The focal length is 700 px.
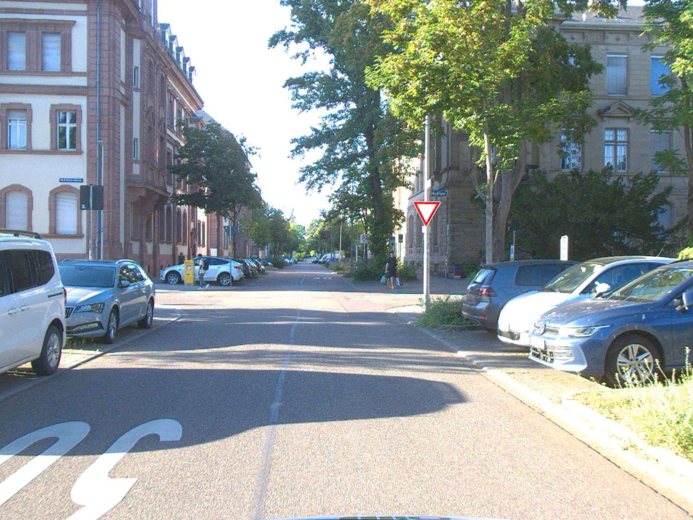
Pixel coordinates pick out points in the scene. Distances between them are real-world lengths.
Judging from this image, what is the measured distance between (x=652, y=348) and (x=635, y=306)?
495 millimetres

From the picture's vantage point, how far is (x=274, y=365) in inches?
393

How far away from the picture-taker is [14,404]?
7.60 metres

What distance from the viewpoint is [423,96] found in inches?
683

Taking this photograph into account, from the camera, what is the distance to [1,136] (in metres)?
38.0

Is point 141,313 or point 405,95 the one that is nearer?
point 141,313

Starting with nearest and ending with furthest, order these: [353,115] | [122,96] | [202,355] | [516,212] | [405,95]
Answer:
[202,355] → [405,95] → [516,212] → [122,96] → [353,115]

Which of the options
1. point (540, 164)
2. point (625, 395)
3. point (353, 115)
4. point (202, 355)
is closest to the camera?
point (625, 395)

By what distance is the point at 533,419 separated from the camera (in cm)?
683

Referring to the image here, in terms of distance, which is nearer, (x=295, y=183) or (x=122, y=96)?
(x=122, y=96)

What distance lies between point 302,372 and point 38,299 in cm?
349

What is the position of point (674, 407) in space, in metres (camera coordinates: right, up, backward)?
(2.56, -1.10, -5.43)

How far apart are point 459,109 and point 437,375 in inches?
414

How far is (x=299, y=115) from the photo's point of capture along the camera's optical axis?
4401 cm

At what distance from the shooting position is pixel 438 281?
42743mm

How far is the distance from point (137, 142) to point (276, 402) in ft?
122

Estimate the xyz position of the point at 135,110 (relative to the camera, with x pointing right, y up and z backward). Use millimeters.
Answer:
(-12501, 8428, -41607)

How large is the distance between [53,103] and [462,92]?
95.2 ft

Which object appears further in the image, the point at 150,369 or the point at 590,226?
the point at 590,226

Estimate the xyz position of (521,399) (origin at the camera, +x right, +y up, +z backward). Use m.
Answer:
(1.95, -1.48, -7.76)

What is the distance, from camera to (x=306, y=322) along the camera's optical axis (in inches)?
673

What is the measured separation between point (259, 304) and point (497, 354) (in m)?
13.3

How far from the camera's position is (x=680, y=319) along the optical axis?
8.13 meters
